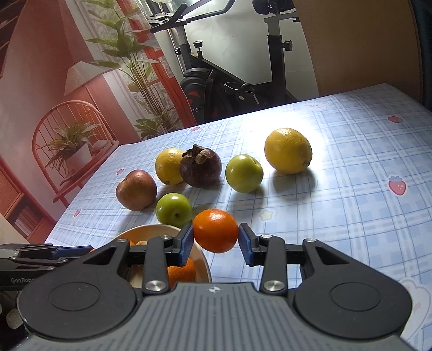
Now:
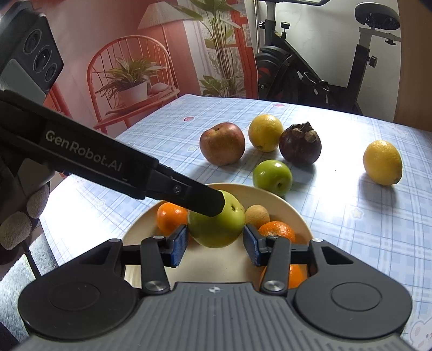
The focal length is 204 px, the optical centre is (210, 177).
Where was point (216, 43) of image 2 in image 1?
[139, 85]
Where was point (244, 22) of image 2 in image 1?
[159, 55]
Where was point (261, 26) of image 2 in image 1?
[178, 53]
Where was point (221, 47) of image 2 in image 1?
[145, 87]
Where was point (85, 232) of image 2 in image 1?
hidden
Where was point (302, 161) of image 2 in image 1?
[204, 182]
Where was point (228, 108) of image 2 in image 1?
[150, 150]
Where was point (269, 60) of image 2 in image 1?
[194, 83]
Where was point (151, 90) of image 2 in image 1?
[93, 149]
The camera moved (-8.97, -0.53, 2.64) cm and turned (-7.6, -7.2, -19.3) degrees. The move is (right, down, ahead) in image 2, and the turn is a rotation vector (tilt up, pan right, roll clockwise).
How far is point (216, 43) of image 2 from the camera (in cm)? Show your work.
Same point in image 1: (139, 85)
Lens distortion: too large to triangulate
Depth by eye: about 87.8 cm
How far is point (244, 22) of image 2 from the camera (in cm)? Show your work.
Same point in image 1: (159, 55)
Lens distortion: too large to triangulate
Depth by eye: about 86.7 cm
